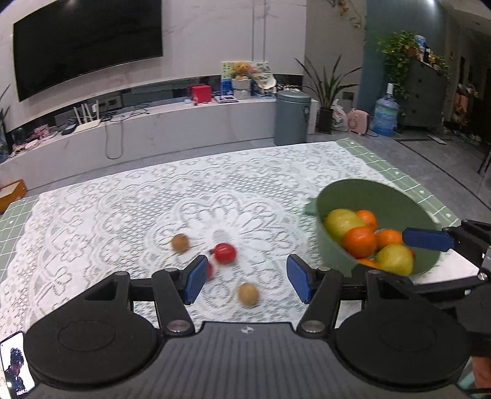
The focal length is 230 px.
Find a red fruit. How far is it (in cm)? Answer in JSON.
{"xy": [225, 253], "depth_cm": 29.9}
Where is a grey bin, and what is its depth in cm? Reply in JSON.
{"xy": [291, 118], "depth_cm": 148.5}
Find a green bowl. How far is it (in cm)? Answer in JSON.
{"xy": [365, 196], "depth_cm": 34.7}
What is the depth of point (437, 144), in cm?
211.7
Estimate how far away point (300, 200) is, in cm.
43.2
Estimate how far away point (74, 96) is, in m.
1.215
